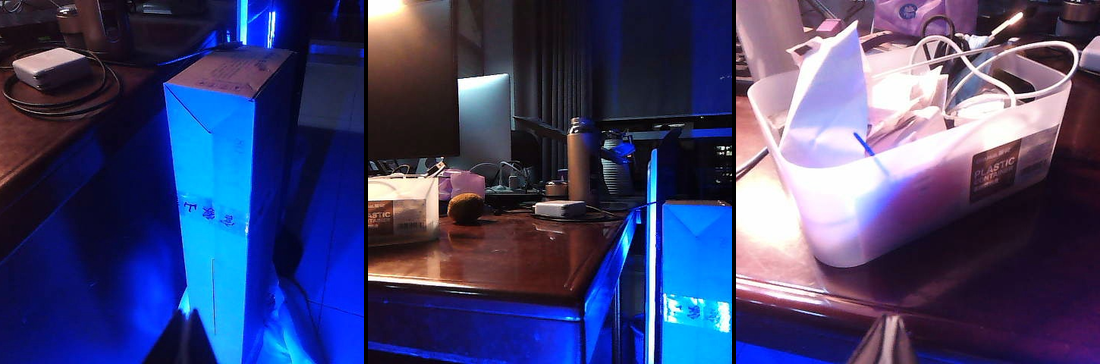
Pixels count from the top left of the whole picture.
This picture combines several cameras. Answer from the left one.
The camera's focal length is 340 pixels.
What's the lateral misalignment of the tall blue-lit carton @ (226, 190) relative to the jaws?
Right by 12mm
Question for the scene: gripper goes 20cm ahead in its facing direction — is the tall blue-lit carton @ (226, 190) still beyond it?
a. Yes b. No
a. Yes
